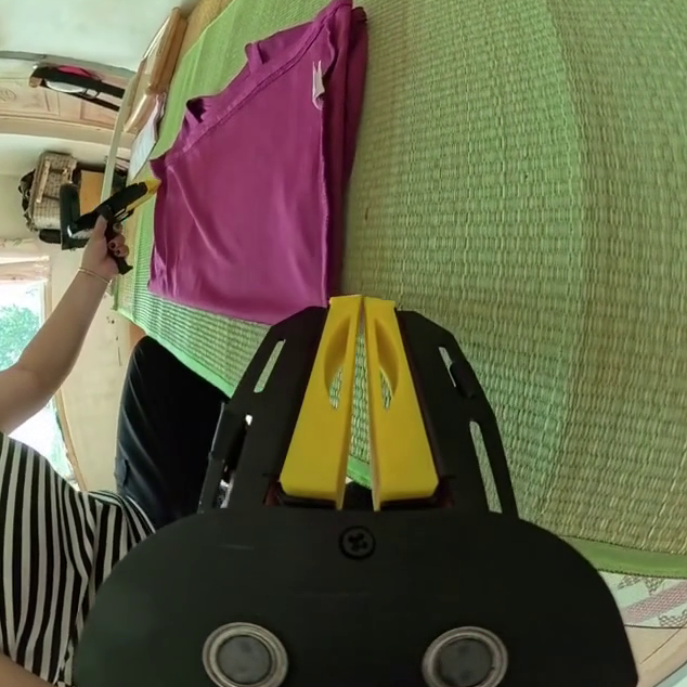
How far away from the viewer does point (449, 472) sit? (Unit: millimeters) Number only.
64
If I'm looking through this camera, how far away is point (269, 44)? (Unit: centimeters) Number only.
21.8
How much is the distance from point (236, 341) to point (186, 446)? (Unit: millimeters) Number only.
292
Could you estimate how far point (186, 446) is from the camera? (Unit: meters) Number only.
0.468
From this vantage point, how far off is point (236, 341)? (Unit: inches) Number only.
11.8
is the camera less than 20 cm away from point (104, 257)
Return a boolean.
false
